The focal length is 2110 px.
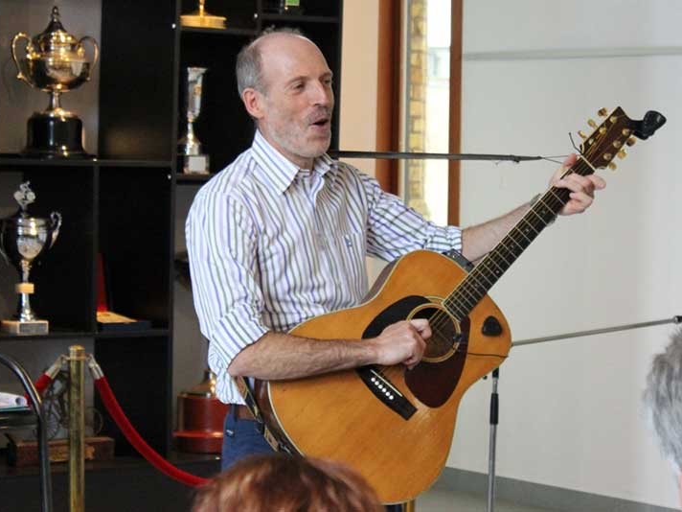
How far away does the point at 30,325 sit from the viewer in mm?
6625

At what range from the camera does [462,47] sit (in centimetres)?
892

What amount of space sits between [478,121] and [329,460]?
279 inches

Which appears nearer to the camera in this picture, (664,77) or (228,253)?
(228,253)

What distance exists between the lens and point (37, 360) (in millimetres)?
7220

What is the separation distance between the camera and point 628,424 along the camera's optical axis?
26.8ft

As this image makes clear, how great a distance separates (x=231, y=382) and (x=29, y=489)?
233cm

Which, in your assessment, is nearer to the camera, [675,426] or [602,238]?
[675,426]

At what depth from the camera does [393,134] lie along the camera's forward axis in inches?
363

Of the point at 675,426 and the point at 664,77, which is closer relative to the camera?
the point at 675,426

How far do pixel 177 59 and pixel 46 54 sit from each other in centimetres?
42

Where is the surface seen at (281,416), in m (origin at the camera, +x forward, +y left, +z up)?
(4.25, 0.12, -0.32)

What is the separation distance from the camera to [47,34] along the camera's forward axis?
6.84 m

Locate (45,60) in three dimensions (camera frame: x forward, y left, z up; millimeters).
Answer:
(6815, 956, 631)

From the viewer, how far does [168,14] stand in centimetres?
694

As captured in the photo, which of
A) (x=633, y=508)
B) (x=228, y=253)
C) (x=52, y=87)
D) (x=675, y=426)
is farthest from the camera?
(x=633, y=508)

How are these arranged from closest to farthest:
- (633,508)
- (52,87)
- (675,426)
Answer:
1. (675,426)
2. (52,87)
3. (633,508)

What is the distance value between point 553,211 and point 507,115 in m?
4.19

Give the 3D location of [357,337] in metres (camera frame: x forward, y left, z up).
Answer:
(4.39, -0.03, -0.17)

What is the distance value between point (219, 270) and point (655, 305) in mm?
4135

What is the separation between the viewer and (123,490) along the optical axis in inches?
266

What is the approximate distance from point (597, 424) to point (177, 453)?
1937 millimetres

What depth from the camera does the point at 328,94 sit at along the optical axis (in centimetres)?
451
